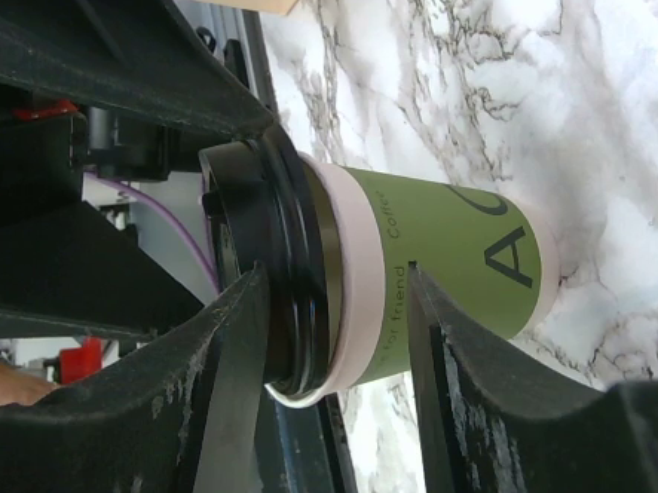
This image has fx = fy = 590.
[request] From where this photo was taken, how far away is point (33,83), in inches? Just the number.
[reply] 5.1
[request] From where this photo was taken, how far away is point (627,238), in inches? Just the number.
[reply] 8.2
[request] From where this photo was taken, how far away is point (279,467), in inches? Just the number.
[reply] 18.9
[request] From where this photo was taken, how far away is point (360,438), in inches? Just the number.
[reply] 14.8
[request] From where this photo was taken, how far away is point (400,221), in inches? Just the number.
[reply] 7.1
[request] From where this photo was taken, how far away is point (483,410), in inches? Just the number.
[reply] 2.6
